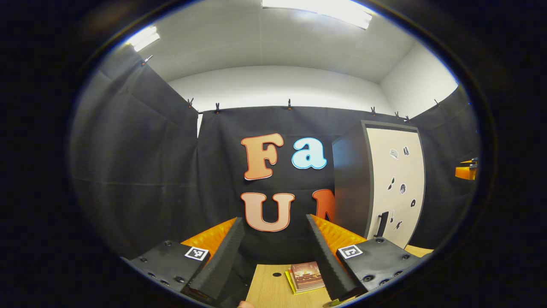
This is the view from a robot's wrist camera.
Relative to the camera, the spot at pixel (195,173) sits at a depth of 79.5 cm.
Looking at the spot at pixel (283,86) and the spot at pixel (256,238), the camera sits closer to the spot at pixel (256,238).
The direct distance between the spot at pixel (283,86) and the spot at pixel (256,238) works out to 178.8 cm.
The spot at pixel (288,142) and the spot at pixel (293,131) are 10.5 cm apart.
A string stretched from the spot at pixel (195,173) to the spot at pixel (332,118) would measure 110.9 cm.
